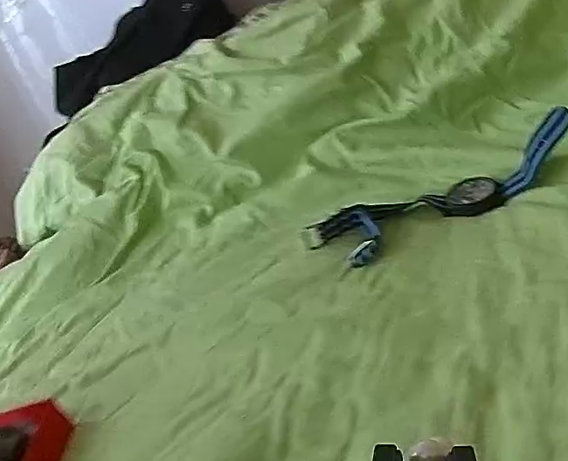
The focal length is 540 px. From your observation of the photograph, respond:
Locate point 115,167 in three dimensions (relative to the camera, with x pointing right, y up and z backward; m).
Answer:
(-0.227, 0.089, -0.694)

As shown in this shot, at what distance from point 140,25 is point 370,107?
0.471 metres

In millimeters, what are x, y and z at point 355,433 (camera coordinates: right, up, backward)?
(32, -97, -243)

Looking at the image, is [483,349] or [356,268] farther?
[356,268]

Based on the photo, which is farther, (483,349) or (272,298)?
(272,298)

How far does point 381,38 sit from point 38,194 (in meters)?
0.569

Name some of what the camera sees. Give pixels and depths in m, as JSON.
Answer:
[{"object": "black garment", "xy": [145, 37], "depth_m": 0.760}]

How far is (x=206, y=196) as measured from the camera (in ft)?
1.927

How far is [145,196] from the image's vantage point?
62.9cm

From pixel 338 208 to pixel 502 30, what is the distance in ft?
0.678

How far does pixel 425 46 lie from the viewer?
0.452 meters

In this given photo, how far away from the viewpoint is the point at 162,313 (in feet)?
1.487

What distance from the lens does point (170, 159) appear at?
611mm

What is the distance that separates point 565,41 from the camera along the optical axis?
38.9 centimetres

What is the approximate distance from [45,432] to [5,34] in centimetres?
98.2

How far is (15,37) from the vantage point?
1.012 m

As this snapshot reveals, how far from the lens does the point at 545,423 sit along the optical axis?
0.626ft

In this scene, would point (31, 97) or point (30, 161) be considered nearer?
point (31, 97)
